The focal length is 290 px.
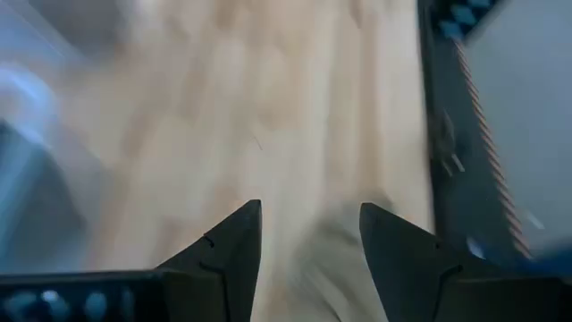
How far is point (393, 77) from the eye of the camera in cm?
48.4

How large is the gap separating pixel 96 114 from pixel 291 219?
11.33 inches

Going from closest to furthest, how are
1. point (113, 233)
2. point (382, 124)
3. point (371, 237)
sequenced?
1. point (371, 237)
2. point (113, 233)
3. point (382, 124)

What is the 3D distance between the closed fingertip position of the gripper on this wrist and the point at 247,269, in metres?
0.04

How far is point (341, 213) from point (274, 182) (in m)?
0.10

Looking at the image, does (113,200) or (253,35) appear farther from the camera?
(253,35)

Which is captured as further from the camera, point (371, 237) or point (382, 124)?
point (382, 124)

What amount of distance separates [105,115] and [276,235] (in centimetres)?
27.2

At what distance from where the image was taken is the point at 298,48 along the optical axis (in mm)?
480

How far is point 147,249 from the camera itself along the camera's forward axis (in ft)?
1.05

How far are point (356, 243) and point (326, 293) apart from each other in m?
0.07

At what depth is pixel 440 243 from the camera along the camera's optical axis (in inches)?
2.87

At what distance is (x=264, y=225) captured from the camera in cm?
35.2

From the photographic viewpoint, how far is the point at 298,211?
1.202ft

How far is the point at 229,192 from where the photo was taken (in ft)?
1.19

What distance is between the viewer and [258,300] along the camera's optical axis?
318 mm

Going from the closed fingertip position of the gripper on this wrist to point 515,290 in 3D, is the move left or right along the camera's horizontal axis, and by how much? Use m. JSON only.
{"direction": "right", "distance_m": 0.025}

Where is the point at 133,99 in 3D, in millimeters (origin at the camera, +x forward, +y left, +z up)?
(392, 211, 87)

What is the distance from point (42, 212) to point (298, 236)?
0.29 meters

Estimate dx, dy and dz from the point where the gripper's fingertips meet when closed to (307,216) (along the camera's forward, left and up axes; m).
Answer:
(0.256, -0.013, -0.048)

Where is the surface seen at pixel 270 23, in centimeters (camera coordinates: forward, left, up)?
(49.3, 3.1, 23.8)

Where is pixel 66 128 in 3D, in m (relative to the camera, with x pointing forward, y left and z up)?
(0.360, 0.279, 0.044)

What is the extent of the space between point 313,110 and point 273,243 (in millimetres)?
203

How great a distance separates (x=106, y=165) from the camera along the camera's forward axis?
0.35 meters

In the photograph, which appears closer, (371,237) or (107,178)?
(371,237)

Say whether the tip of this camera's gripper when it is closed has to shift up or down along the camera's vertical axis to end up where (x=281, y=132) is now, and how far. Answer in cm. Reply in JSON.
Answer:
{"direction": "up", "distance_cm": 6.2}

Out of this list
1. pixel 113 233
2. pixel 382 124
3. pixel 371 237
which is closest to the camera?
pixel 371 237
